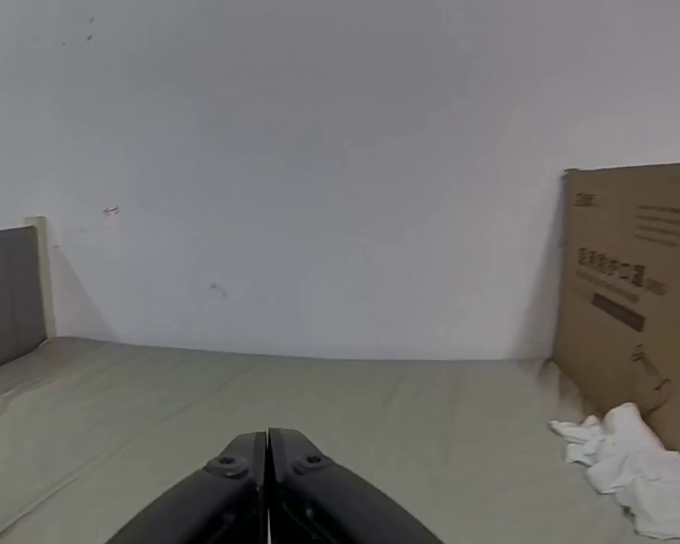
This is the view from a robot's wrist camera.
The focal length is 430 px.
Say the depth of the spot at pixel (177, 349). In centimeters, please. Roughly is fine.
114 centimeters
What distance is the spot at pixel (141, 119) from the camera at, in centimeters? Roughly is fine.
107 centimeters
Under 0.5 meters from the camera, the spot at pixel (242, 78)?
No
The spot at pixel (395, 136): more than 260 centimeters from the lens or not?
No
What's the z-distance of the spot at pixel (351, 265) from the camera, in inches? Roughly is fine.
44 inches
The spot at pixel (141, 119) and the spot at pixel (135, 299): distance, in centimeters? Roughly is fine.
52 centimeters
